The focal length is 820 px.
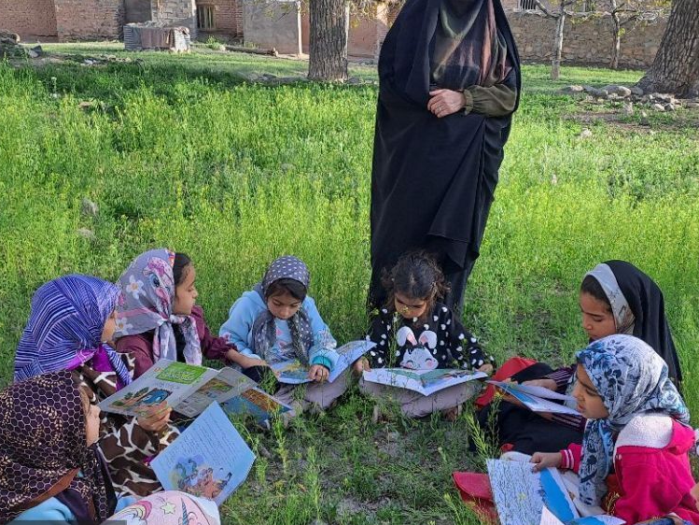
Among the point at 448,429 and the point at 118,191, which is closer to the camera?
the point at 448,429

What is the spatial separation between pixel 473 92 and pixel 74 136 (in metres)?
4.84

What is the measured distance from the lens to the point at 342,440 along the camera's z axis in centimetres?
368

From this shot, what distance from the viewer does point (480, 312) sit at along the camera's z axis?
188 inches

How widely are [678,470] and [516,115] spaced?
337 inches

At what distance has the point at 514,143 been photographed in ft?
27.9

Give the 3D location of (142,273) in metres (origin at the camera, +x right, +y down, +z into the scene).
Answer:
(-0.90, 0.05, 3.71)

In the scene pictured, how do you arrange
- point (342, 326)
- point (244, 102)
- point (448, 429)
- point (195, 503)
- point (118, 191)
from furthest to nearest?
1. point (244, 102)
2. point (118, 191)
3. point (342, 326)
4. point (448, 429)
5. point (195, 503)

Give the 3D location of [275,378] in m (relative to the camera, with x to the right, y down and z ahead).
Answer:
(-0.34, 0.55, 3.86)

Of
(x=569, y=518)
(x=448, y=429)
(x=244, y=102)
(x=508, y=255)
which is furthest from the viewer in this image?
(x=244, y=102)

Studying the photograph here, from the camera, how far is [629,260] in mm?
5225

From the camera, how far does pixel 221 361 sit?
161 inches

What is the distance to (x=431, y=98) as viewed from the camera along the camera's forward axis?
407 cm

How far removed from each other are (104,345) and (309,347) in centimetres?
102

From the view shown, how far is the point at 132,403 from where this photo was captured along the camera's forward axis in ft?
10.2

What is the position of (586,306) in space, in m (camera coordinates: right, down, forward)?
(1.00, 0.19, 3.39)

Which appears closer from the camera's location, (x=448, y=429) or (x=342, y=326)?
(x=448, y=429)

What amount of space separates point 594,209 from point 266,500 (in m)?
3.85

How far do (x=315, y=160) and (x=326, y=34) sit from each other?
7.77 metres

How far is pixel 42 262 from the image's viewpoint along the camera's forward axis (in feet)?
16.9

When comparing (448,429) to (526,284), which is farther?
(526,284)

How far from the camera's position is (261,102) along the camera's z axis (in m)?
10.0

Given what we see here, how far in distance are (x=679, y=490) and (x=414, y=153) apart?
220 cm
